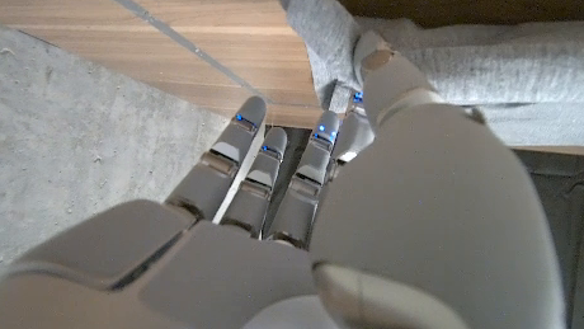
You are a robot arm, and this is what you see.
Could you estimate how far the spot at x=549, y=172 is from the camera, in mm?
Roughly 596 mm.
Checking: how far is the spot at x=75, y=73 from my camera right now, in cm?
Roughly 43.4 cm.
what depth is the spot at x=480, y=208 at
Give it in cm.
Roughly 4.6 cm.
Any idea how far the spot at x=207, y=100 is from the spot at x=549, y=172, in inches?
Roughly 30.2 in.
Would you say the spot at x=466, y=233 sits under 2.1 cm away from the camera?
No.
